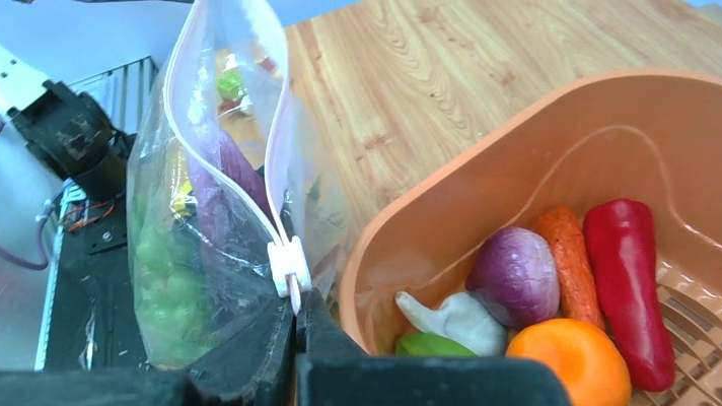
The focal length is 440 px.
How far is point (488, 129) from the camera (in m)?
0.49
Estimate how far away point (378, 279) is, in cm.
27.6
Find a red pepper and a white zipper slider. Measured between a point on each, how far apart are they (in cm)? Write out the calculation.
Red pepper: at (618, 222), depth ≈ 32.2 cm
White zipper slider: at (290, 269), depth ≈ 12.3 cm
Difference across the image ≈ 23.3 cm
Depth difference = 32.2 − 12.3 = 19.9 cm
Total distance = √(difference across the image² + depth difference²) = √(23.3² + 19.9²) = 30.6 cm
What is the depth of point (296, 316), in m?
0.11
